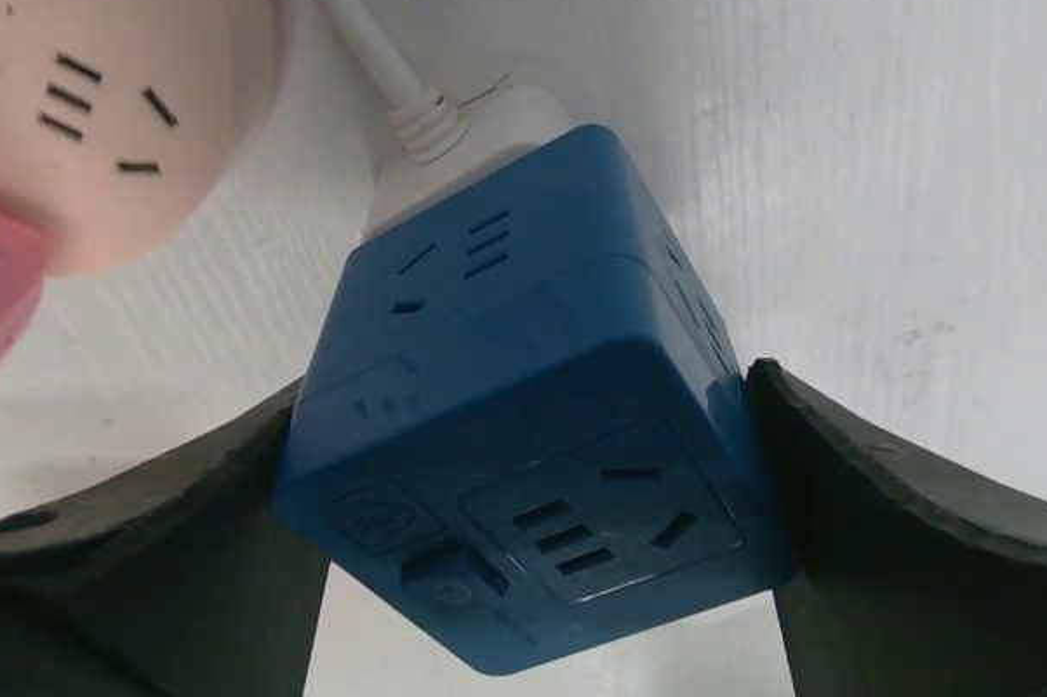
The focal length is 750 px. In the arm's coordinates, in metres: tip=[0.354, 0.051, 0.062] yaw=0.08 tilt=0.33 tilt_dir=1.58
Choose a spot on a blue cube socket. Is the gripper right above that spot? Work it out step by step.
Blue cube socket: at (520, 471)
Where the gripper would land: (546, 370)
Error right in the image ≈ -0.004 m
Error up in the image ≈ 0.019 m, after correcting for the viewing angle (in raw pixels, the point is below the landing spot)
Image right, in the arm's axes = (cos(yaw), sin(yaw)) = (cos(0.08), sin(0.08)) = (0.997, 0.080)
Image up, in the arm's axes = (-sin(yaw), cos(yaw)) = (-0.080, 0.997)
Move = error right × image right + error up × image up = -0.004 × (0.997, 0.080) + 0.019 × (-0.080, 0.997) = (-0.006, 0.019) m
New position = tip + move = (0.354, 0.051) + (-0.006, 0.019) = (0.348, 0.070) m
Length of the move = √((-0.006)² + 0.019²) = 0.01992 m
Lined up (within 0.02 m)? 0.01992 < 0.02, so yes
